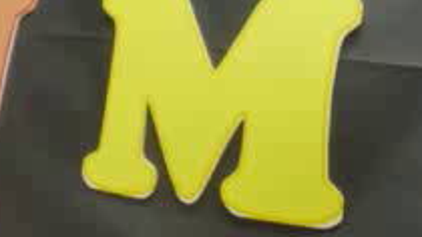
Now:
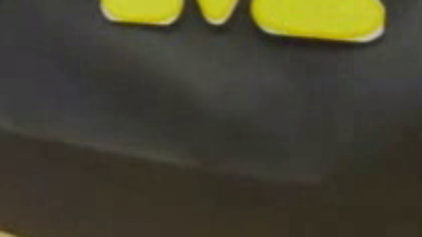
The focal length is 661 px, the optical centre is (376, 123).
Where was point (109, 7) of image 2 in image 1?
[89, 175]
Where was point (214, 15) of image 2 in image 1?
[185, 194]
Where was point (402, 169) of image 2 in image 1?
out of view
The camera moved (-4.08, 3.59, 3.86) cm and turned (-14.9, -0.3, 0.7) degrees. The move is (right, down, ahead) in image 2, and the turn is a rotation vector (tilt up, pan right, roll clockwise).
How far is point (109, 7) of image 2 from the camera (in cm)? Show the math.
In image 1: (89, 175)
Lens distortion: too large to triangulate
Depth by eye: about 75.9 cm
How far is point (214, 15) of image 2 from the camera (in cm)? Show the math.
In image 1: (185, 194)
Lens distortion: too large to triangulate
Depth by eye: about 74.8 cm
